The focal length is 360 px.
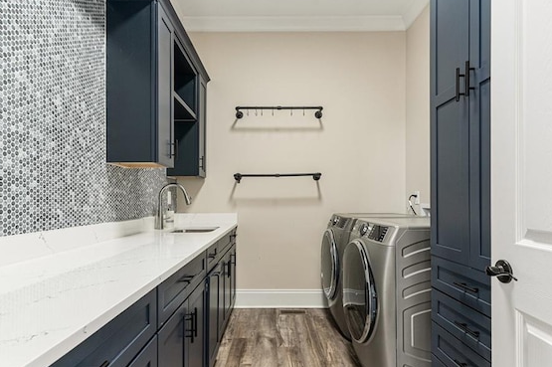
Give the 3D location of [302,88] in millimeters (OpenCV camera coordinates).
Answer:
(264, -932, 3506)

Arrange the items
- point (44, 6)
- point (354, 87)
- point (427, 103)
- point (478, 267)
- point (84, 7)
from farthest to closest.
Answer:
1. point (354, 87)
2. point (427, 103)
3. point (84, 7)
4. point (44, 6)
5. point (478, 267)

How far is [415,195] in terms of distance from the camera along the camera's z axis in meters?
3.17

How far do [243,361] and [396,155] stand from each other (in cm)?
233

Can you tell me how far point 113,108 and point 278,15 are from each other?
2060 millimetres

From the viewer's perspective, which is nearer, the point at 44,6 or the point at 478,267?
the point at 478,267

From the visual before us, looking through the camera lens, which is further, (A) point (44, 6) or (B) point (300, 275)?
(B) point (300, 275)

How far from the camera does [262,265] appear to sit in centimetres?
346

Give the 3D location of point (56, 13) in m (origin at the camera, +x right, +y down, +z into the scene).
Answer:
(-0.93, -0.72, 1.54)

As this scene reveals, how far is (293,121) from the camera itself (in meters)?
3.48

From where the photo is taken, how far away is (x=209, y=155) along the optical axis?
11.4 feet

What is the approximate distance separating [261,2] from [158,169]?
1.72m

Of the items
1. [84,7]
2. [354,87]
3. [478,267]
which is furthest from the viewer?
[354,87]

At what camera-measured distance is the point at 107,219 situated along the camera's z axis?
1.96 m

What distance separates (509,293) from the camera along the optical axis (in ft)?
3.20

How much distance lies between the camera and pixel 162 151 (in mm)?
2067

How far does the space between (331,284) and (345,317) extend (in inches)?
18.2

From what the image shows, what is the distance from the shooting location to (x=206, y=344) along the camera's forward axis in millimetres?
1884

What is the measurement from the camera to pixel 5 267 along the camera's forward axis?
1.17 meters

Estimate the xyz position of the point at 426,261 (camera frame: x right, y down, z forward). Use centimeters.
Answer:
(74, 38, 173)

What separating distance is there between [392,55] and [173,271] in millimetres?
3162

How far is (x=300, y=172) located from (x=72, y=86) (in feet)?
7.22

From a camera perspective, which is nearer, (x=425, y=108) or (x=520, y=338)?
(x=520, y=338)
